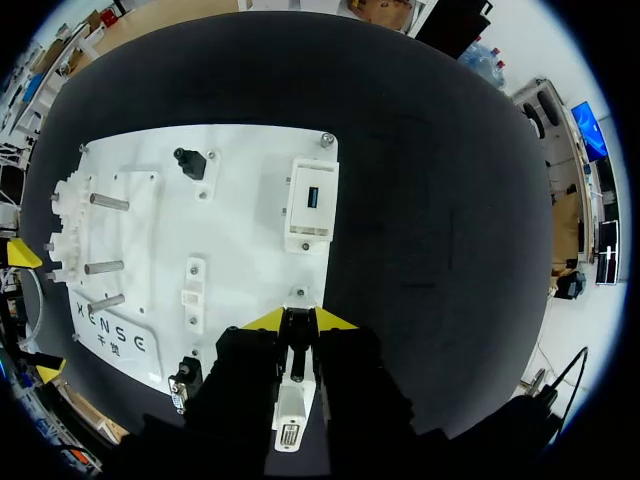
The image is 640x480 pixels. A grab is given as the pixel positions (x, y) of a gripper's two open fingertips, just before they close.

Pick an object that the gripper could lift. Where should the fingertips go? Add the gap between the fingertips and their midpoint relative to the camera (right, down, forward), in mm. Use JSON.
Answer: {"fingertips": [[197, 191], [203, 150]], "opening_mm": 29, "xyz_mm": [-72, -43, 123]}

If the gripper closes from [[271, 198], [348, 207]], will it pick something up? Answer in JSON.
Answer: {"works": true}

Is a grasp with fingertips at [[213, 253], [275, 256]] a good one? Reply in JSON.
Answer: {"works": false, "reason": "misses"}

